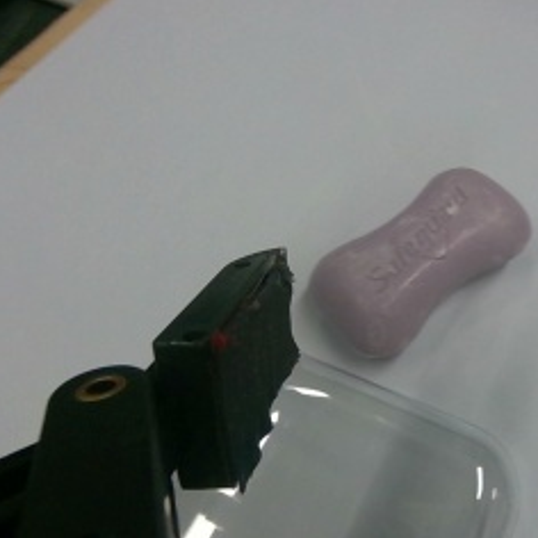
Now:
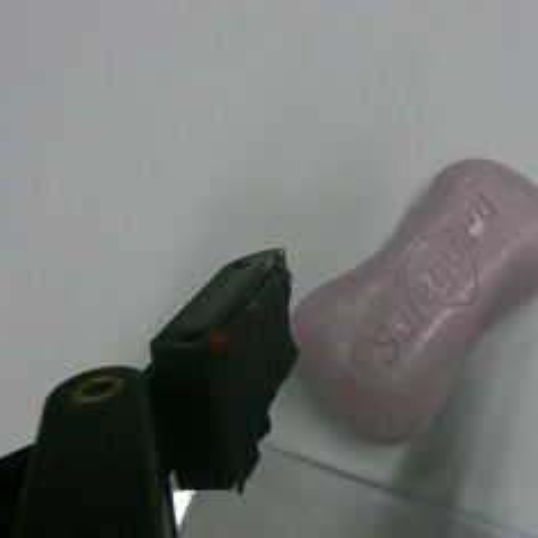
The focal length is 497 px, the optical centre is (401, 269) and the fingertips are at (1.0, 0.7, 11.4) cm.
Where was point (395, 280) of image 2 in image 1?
[390, 240]
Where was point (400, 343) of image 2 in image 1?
[389, 279]
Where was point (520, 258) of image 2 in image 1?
[483, 232]
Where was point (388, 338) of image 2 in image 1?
[381, 276]
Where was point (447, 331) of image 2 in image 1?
[426, 276]
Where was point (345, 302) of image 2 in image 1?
[353, 251]
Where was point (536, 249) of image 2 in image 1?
[496, 227]
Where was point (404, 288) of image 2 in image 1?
[396, 244]
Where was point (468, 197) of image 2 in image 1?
[449, 189]
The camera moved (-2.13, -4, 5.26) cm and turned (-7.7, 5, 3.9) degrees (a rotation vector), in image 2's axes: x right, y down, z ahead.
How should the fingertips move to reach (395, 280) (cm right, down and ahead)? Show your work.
In image 1: (390, 240)
Lens distortion: small
Without the rotation = (390, 240) rotated by (7.7, -5, -3.9) degrees = (342, 174)
Shift in y = 174 - 280 = -106 px
Pixels from centre = 174 - 269 = -95 px
Depth = (focal length * move down - pixels from centre * move ahead) / shift = (497 * (-4) - (-95) * 5.26) / (-106) = (-1988 - (-499.7)) / (-106) = -1488.3 / (-106) = 14.0 cm
Right of the camera = (x - centre x) * depth / focal length = (395 - 401) * 14.0 / 497 = -0.2 cm
Down from the camera = (y - centre y) * depth / focal length = (280 - 269) * 14.0 / 497 = 0.3 cm
From the fingertips = (right, down, depth) - fingertips = (-0.2, 0.3, 14.0) - (1.0, 0.7, 11.4) = (-1.2, -0.4, 2.6) cm
Between the fingers? no
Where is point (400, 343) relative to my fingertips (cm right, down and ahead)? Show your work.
In image 1: (389, 279)
Lens distortion: small
Without the rotation = (389, 279) rotated by (7.7, -5, -3.9) degrees = (344, 214)
Shift in y = 214 - 343 = -129 px
Pixels from centre = 214 - 269 = -55 px
Depth = (focal length * move down - pixels from centre * move ahead) / shift = (497 * (-4) - (-55) * 5.26) / (-129) = (-1988 - (-289.3)) / (-129) = -1698.7 / (-129) = 13.2 cm
Right of the camera = (x - centre x) * depth / focal length = (400 - 401) * 13.2 / 497 = 0.0 cm
Down from the camera = (y - centre y) * depth / focal length = (343 - 269) * 13.2 / 497 = 2.0 cm
From the fingertips = (right, down, depth) - fingertips = (0.0, 2.0, 13.2) - (1.0, 0.7, 11.4) = (-1.0, 1.3, 1.8) cm
Between the fingers? maybe
